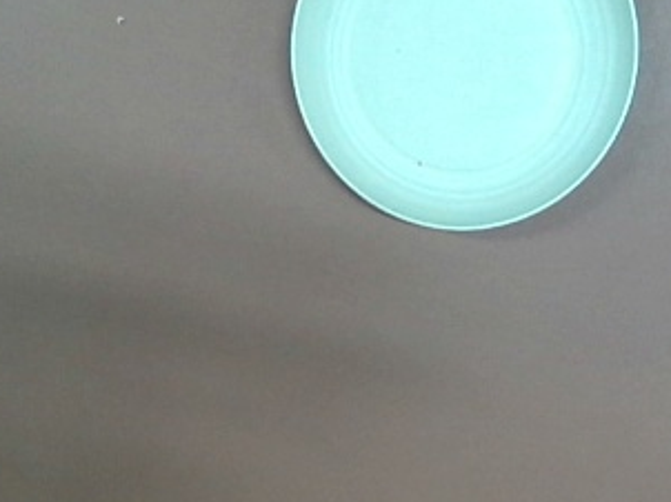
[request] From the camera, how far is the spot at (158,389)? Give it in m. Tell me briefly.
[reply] I'd estimate 0.657 meters.
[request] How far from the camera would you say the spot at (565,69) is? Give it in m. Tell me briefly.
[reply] 0.577 meters from the camera.
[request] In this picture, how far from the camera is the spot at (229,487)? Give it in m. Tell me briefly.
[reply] 0.661 meters.
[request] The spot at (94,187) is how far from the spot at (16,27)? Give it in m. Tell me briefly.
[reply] That's roughly 0.117 meters.
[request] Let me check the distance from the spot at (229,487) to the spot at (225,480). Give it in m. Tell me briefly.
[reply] 0.006 meters or so.
